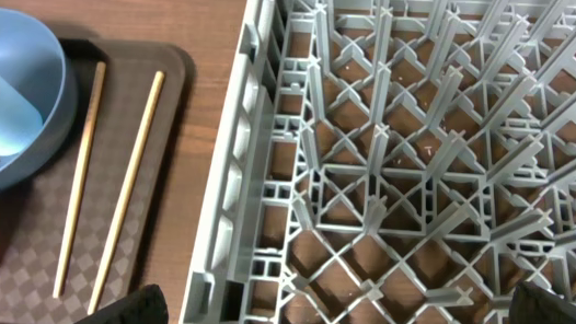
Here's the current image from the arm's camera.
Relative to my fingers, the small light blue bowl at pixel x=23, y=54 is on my left.
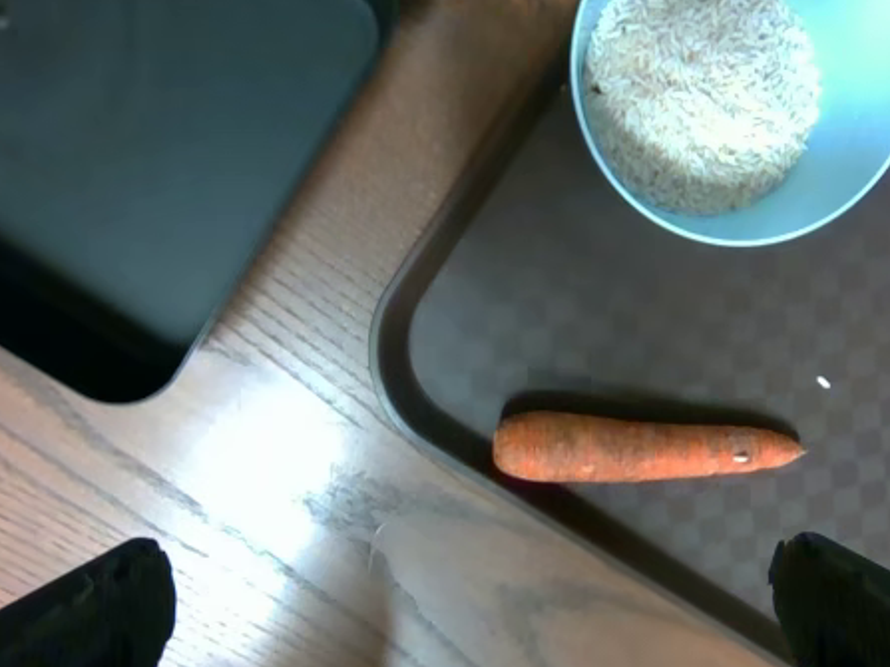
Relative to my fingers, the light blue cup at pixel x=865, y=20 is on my right.
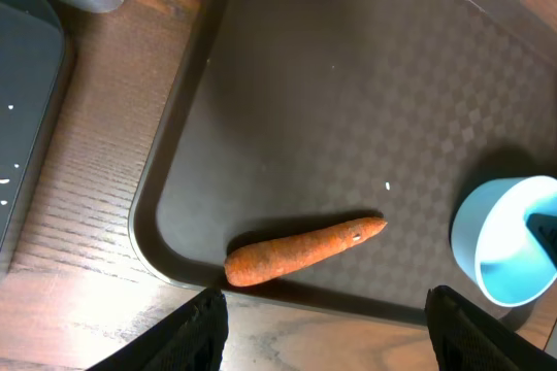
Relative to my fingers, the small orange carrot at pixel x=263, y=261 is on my left.
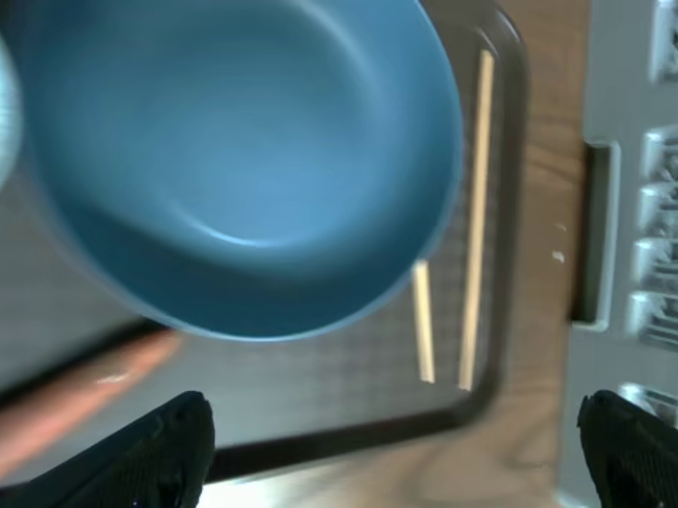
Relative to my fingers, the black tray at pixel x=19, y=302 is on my left.
